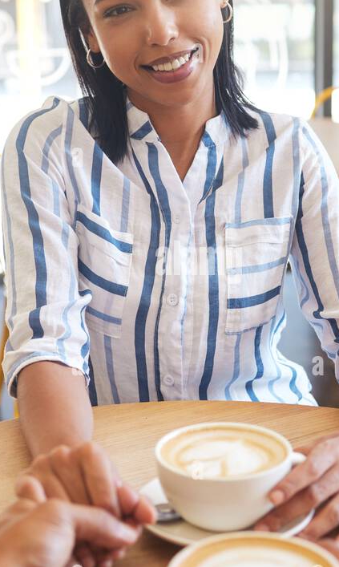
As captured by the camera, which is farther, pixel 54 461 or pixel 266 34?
pixel 266 34

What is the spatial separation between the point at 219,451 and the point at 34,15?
11.7 feet

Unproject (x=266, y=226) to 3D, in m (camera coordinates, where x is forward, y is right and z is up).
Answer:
(1.43, 0.14, 0.08)

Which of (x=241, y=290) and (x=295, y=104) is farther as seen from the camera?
(x=295, y=104)

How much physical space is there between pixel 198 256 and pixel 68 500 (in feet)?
2.01

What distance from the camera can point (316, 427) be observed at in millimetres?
1149

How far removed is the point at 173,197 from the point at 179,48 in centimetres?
21

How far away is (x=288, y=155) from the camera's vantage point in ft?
4.76

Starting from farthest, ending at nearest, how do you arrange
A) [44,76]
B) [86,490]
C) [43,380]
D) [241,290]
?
[44,76], [241,290], [43,380], [86,490]

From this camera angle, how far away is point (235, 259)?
1.42 metres

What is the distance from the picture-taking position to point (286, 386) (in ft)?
4.86

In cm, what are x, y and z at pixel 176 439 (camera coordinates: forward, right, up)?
(91, 1, -14)

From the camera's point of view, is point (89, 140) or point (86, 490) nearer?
point (86, 490)

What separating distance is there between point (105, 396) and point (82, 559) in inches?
27.3

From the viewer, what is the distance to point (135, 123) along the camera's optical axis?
4.91ft

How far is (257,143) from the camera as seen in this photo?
1472 mm

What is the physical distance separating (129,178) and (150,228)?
0.08 metres

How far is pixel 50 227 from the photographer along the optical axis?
4.49ft

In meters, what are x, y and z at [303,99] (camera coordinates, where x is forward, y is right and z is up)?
(4.59, 0.61, 0.84)

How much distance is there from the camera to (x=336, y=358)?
1.38 meters

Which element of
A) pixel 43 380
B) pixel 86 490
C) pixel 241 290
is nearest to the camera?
pixel 86 490

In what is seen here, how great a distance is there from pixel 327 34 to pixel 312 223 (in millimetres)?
3189

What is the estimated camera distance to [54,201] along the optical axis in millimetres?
1397
